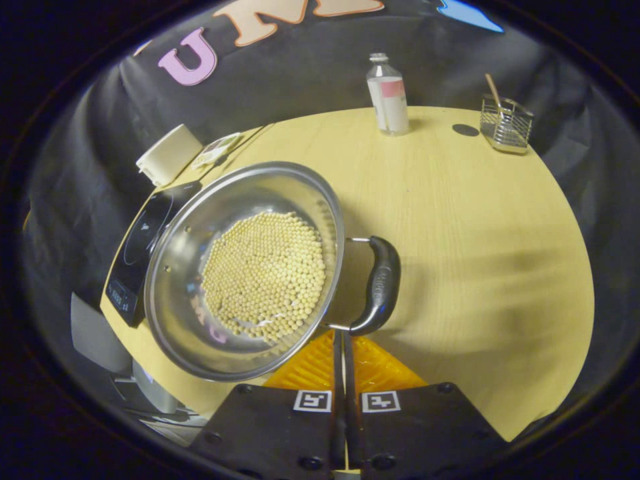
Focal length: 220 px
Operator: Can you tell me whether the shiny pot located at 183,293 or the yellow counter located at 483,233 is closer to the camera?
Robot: Looks like the yellow counter.
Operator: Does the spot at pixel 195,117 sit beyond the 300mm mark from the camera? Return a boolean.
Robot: true
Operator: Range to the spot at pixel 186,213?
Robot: The depth is 291mm.
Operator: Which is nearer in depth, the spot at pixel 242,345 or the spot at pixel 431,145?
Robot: I'd say the spot at pixel 242,345.
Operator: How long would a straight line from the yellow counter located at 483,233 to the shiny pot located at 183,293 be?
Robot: Around 430mm.
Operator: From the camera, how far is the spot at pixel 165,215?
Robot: 345mm, roughly.
